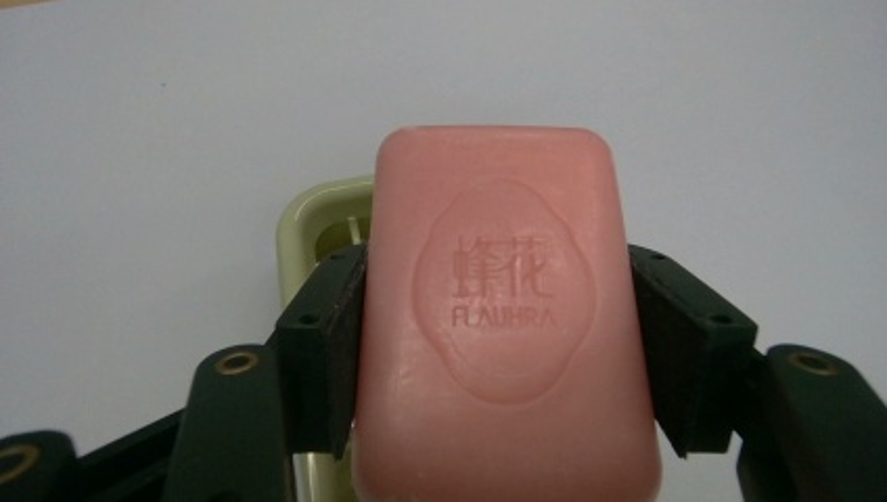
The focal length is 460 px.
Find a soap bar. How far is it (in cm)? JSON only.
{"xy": [507, 413], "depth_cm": 7.3}
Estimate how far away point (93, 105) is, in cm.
21.5
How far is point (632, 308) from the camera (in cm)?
8.3
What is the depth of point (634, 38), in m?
0.256
